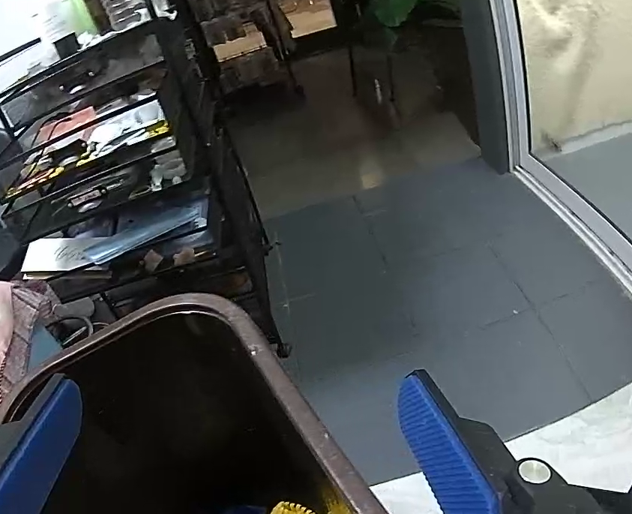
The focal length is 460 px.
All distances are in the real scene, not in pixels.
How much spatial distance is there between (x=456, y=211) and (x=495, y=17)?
637 mm

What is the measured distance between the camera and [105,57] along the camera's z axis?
2.239 ft

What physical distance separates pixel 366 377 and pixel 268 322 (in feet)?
0.858

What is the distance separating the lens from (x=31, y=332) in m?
0.431

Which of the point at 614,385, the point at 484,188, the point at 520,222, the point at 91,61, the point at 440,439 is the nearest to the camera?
the point at 440,439

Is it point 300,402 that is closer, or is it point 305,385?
point 300,402

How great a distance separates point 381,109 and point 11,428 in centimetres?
250.7

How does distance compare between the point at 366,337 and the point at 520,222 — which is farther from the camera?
the point at 520,222

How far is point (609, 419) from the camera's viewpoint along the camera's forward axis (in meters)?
0.762

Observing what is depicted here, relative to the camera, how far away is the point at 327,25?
375.1 cm

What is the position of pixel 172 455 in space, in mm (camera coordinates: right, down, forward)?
(-131, 190, 395)

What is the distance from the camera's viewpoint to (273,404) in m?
0.277

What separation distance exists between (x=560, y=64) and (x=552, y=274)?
2.311 ft

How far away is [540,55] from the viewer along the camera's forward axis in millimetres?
1250

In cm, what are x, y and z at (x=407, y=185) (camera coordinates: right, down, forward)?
(34.3, -26.1, 167.9)

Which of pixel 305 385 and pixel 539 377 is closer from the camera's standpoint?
pixel 539 377

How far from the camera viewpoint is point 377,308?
121.2cm

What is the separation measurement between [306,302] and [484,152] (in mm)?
890

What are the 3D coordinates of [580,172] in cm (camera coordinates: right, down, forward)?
(88.4, -27.1, 132.5)

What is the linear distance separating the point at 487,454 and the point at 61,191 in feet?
2.382

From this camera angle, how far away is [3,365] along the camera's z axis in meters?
0.340

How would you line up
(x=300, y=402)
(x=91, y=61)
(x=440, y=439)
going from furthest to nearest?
(x=91, y=61) → (x=300, y=402) → (x=440, y=439)

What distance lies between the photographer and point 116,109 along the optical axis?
63.5 centimetres
